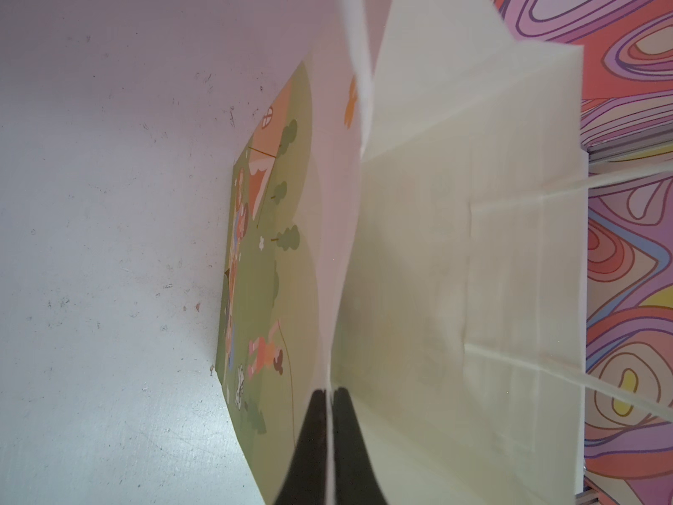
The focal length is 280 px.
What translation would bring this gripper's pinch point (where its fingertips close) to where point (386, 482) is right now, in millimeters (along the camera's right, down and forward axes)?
(37, 88, 90)

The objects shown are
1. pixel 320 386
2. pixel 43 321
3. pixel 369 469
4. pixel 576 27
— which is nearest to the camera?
pixel 369 469

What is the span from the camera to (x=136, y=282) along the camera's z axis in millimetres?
266

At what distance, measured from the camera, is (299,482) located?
0.061 metres

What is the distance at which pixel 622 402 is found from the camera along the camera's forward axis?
2.111 feet

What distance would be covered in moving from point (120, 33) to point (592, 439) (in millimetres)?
1074

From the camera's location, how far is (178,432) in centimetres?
27.9

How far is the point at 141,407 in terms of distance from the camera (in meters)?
0.265

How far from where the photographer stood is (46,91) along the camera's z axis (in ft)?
0.780

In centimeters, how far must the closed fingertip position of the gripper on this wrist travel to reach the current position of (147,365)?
25.5

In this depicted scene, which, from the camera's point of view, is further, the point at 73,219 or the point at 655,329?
the point at 655,329

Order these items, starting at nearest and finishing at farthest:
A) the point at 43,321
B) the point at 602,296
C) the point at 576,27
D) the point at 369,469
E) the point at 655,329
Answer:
the point at 369,469 < the point at 43,321 < the point at 576,27 < the point at 655,329 < the point at 602,296

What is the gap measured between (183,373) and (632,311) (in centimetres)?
88.4

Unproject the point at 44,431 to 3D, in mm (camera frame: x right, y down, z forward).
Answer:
(-251, 143, 232)

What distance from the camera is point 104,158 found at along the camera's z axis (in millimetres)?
257

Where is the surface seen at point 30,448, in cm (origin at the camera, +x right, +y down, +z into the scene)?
(-25.8, 15.4, 22.7)

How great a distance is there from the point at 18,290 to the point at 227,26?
1.056ft

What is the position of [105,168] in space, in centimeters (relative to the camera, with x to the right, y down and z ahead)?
(-22.1, -7.4, 25.7)

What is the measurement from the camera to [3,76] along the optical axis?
0.225m

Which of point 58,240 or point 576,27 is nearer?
point 58,240

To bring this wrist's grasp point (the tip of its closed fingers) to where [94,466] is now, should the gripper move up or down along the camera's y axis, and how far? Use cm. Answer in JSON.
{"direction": "down", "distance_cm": 13.1}

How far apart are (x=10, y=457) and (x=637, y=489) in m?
0.994

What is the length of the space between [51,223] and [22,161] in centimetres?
5.3

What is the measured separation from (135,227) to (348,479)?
0.294 m

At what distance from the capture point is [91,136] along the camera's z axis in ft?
0.828

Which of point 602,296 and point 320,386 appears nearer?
point 320,386

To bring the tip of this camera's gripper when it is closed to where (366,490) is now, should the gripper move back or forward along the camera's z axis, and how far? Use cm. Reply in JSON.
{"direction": "back", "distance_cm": 3.5}
